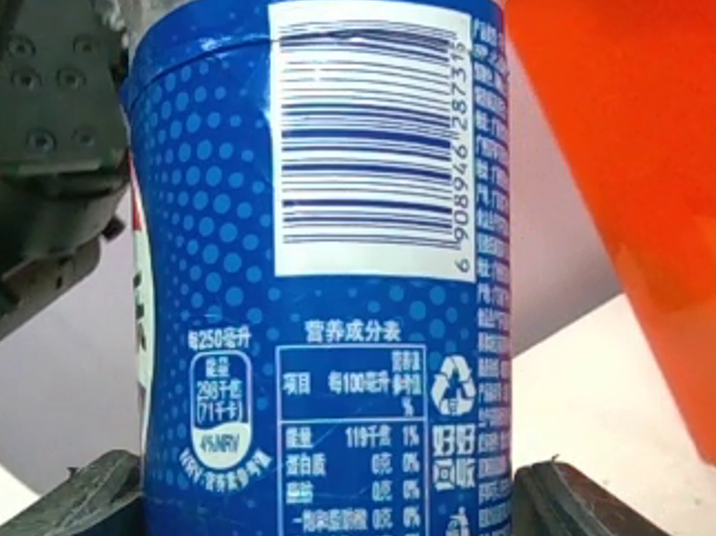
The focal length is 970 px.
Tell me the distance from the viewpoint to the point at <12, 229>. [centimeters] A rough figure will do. The point at <12, 229> sits about 31 centimeters away.
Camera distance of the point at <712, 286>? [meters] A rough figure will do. 0.50 meters, roughly.
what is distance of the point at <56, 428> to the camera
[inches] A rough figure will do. That's 31 inches.
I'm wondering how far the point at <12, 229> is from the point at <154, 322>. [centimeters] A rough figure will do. Roughly 21 centimeters.
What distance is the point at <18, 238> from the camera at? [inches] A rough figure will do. About 12 inches.
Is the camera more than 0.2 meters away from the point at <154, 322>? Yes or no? no
